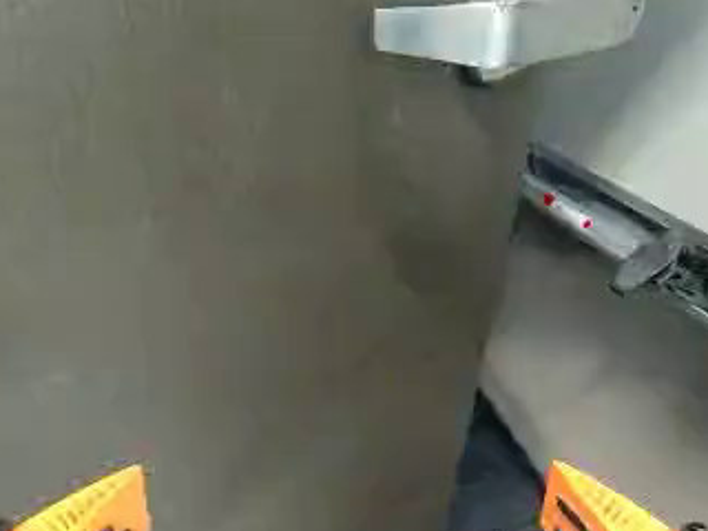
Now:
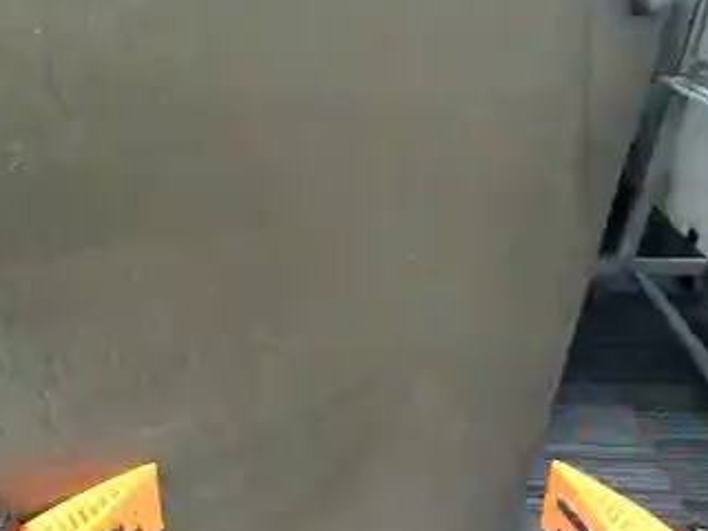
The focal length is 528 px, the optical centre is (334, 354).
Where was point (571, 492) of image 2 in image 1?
on the gripper
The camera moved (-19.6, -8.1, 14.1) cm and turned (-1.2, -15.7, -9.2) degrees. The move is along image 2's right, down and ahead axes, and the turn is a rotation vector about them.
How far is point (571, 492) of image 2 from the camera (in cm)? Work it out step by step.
Same point in image 1: it moves with the camera, so can't triangulate
Estimated depth: about 16.1 cm
